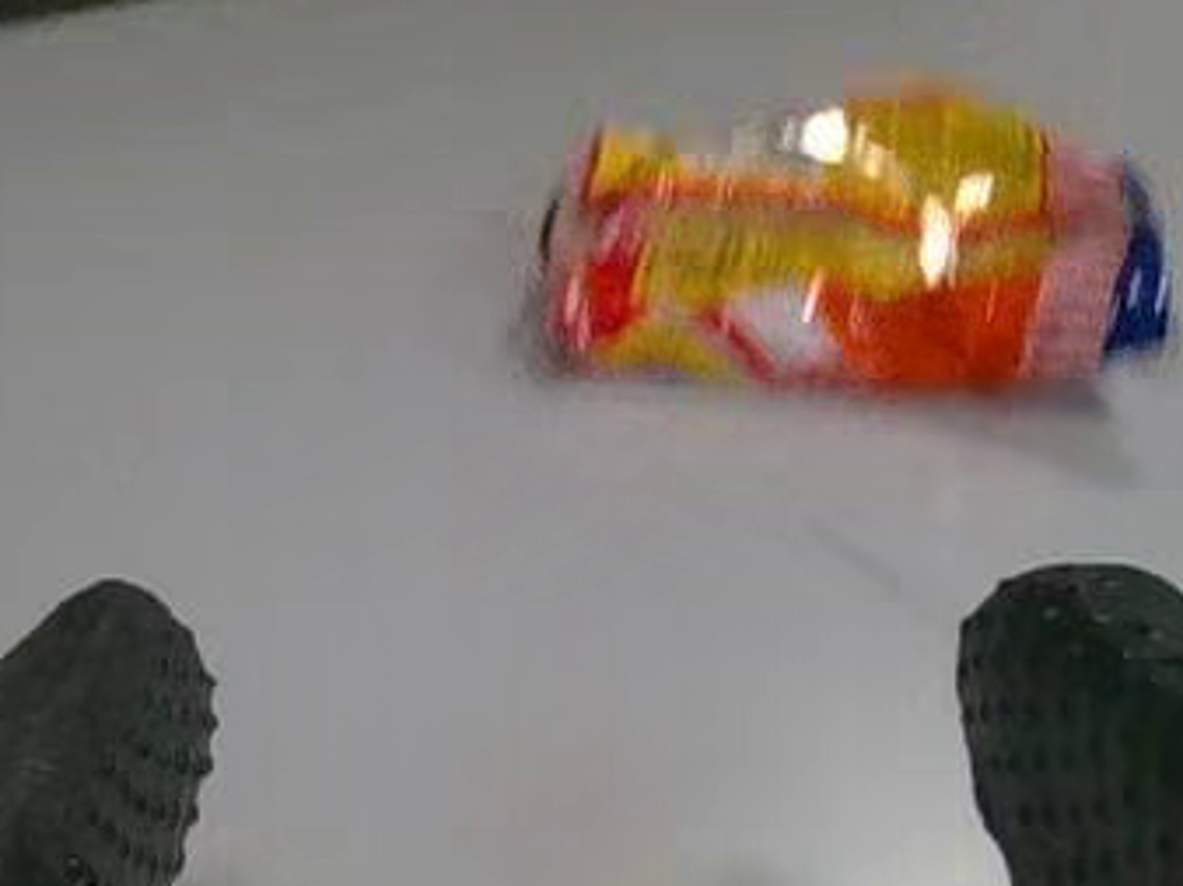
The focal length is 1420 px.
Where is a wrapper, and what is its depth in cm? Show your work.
Pixel: (908, 239)
Edges: (544, 238), (1160, 238)
Size in pixels = 1160 - 544 = 616 px
True size ≈ 12.0 cm
Depth = focal length × true size / size in pixels = 1420 × 12.0 / 616 = 27.7 cm
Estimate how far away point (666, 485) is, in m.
0.249
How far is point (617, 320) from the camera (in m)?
0.277
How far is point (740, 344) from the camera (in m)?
0.274
